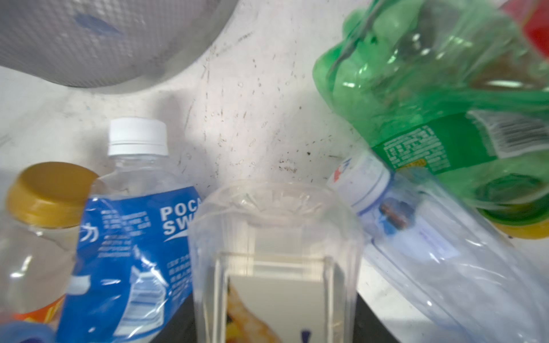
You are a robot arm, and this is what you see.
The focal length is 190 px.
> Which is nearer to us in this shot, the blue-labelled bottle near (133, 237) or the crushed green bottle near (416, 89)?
the crushed green bottle
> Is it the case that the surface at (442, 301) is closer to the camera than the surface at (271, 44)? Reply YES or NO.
YES
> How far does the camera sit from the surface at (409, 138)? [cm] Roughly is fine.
~12 centimetres
